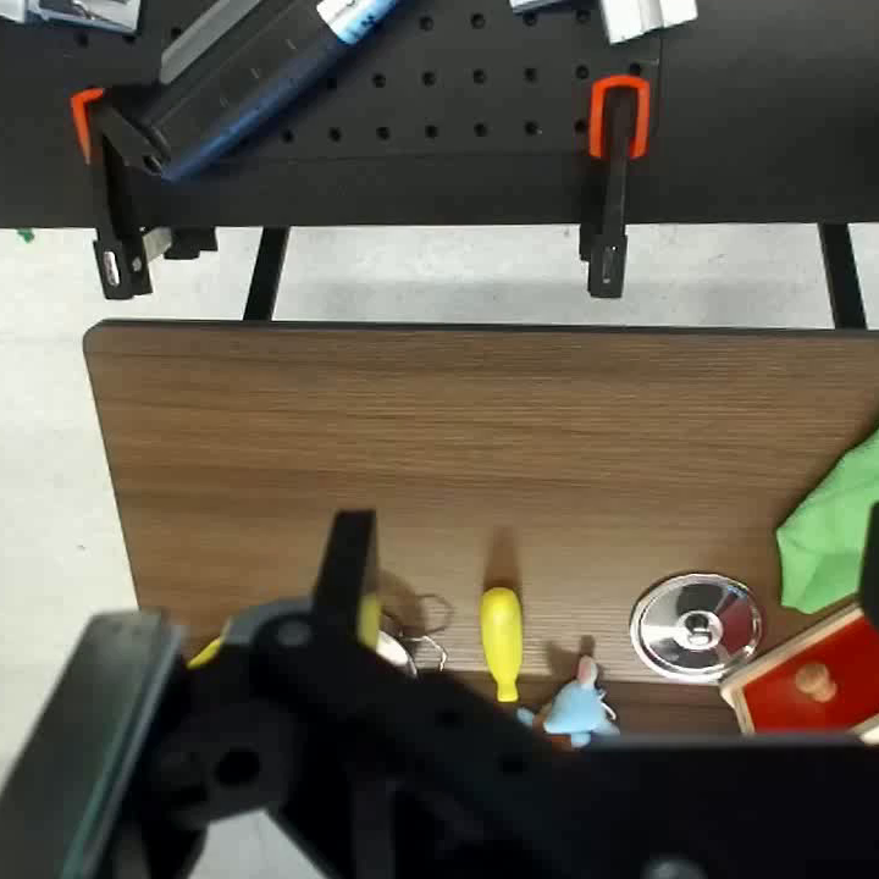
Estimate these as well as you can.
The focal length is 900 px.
1. Give me the width of the metal lid, please. Measure in cm. Roughly is fine. Answer in a sentence.
The real-world width of the metal lid is close to 10 centimeters.
2. Quick check: how far is the metal lid located at (698,614) from the round wooden knob located at (812,679), in cm? Roughly is fine. Answer in a sentence.
Taking depth into account, the metal lid located at (698,614) and the round wooden knob located at (812,679) are 9 centimeters apart.
